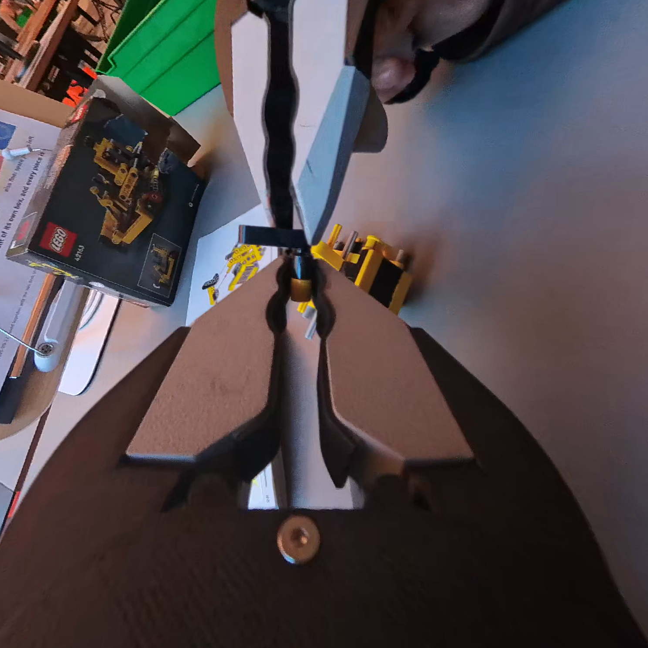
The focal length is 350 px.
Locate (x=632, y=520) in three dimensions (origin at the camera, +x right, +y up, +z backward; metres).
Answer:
(0.102, -0.064, -0.131)

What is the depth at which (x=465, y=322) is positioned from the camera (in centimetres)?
17.7

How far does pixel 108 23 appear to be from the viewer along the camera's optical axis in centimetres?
399.2

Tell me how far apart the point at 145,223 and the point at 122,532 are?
30.7 centimetres

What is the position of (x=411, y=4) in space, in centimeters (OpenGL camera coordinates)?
(3.8, 14.1, -14.6)

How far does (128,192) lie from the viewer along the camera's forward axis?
0.948 ft

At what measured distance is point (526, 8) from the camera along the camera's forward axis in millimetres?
180

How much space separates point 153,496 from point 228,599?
0.021 metres

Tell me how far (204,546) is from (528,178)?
0.669 feet

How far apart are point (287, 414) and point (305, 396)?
0.64 inches

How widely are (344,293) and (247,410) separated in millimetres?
49

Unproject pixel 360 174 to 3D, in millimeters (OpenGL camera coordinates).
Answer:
(24, 107, -242)

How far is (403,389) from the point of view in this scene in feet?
0.263

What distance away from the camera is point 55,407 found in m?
0.400

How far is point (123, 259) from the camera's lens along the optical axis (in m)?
0.285

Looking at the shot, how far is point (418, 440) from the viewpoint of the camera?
0.233 ft

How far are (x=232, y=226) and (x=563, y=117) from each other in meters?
0.244

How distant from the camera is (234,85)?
147mm
